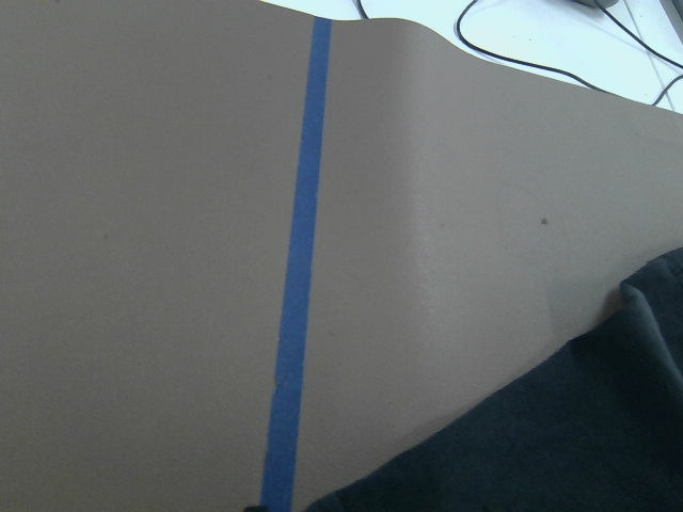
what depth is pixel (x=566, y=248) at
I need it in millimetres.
around 243 millimetres

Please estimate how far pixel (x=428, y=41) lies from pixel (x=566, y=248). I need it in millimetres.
around 142 millimetres

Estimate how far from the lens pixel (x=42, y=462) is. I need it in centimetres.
around 14.4 centimetres

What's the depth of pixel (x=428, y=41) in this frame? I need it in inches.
around 11.3 inches

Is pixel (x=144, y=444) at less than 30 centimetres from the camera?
yes

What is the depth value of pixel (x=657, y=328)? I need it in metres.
around 0.213 metres

